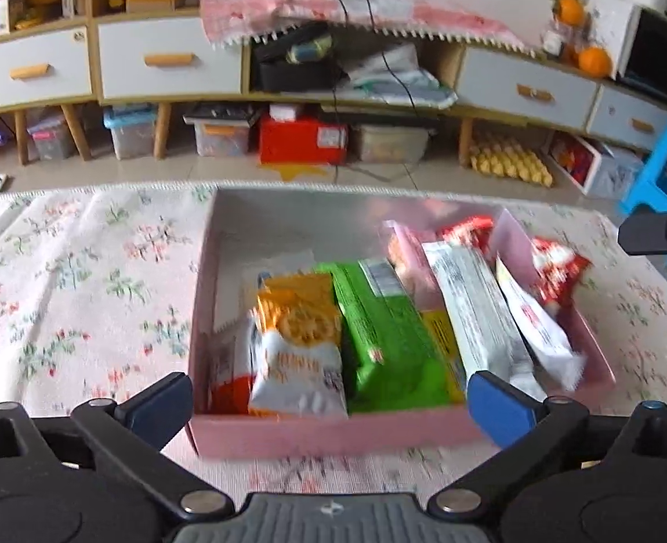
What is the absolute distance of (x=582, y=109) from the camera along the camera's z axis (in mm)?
1091

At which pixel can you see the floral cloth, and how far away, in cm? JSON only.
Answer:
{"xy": [44, 298], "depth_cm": 26.3}

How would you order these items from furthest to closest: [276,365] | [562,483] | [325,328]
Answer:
[325,328] > [276,365] > [562,483]

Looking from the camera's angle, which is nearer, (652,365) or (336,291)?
(336,291)

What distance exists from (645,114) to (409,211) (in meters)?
1.312

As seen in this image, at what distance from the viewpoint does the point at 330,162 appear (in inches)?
44.61

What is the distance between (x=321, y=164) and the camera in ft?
3.704

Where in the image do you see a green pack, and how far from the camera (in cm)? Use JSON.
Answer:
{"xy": [392, 333], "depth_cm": 22.6}

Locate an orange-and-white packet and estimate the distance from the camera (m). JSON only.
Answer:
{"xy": [296, 344], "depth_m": 0.211}

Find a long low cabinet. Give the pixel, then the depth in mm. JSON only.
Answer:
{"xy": [171, 60], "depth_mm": 881}

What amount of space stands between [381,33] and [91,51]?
0.735 meters

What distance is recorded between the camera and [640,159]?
3.892 feet

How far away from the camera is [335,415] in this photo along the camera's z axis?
18.7cm

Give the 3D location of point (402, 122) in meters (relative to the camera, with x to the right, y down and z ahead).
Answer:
(0.182, -0.394, 1.091)

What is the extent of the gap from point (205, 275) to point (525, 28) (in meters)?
1.393

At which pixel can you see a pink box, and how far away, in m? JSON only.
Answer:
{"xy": [334, 437], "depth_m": 0.196}

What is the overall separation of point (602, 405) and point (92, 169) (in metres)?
1.201

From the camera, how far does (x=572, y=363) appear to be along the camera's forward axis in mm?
202

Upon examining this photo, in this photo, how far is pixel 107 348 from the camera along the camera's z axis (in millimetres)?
245

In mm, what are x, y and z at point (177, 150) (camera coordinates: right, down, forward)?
(-436, -339, 1121)

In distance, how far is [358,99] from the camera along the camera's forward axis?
1006mm

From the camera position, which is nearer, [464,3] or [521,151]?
[464,3]
